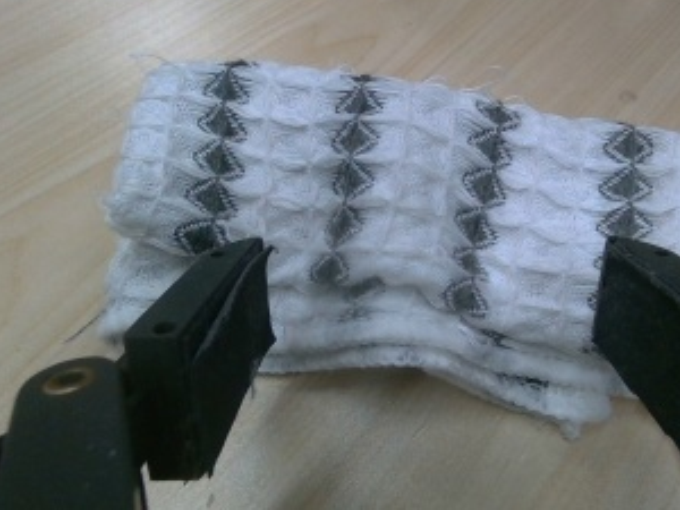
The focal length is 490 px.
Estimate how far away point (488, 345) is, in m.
0.113
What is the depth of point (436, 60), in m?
0.180
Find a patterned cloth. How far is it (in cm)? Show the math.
Pixel: (436, 198)
Opposite edges: (385, 366), (441, 86)
Size in pixels = sqrt((441 - 385)**2 + (366 - 86)**2) = 286 px
Real size ~ 6.7 cm
Distance from the camera = focal length * real size / size in pixels = 490 * 6.7 / 286 = 11.5 cm
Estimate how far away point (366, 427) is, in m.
0.117
